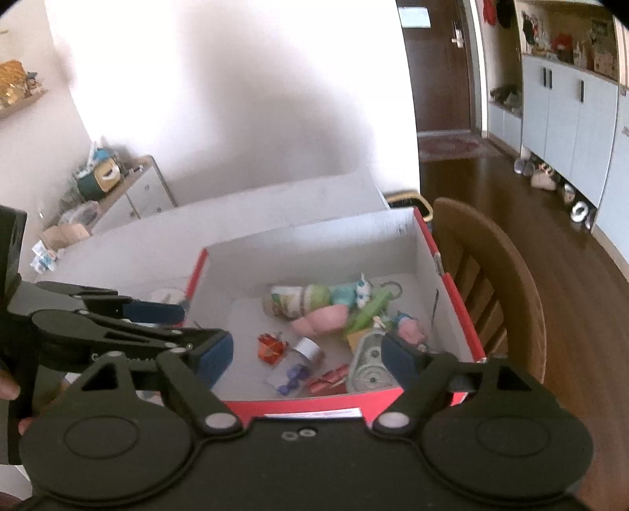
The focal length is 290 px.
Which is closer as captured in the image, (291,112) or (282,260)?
(282,260)

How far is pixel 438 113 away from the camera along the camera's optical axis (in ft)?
7.491

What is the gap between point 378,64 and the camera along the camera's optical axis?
936mm

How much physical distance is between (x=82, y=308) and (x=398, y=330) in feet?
0.911

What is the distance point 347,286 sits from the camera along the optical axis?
1.187 feet

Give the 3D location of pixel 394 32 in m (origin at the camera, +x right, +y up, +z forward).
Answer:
(0.329, 0.931, 0.832)

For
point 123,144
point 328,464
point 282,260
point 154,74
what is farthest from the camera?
point 123,144

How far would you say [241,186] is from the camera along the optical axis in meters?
1.332

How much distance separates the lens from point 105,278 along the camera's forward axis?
575 mm

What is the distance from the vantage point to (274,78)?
3.259 feet

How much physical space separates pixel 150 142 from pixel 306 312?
1.296 meters

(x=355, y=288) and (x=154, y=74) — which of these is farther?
(x=154, y=74)

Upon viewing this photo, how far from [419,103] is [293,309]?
8.718 ft

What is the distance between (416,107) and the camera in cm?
226.0

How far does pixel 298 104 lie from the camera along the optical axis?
3.516 feet

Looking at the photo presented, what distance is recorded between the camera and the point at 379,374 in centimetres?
24.2

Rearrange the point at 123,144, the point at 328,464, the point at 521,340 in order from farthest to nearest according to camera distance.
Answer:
the point at 123,144, the point at 521,340, the point at 328,464

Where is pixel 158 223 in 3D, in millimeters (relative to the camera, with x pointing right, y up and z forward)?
(-394, 119, 685)

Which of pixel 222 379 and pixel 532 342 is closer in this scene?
pixel 532 342

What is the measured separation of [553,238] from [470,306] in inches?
54.76

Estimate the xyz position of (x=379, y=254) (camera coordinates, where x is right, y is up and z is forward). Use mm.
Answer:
(86, 20, 358)

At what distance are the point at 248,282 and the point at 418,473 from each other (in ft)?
1.193

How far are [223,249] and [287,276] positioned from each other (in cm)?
8.9
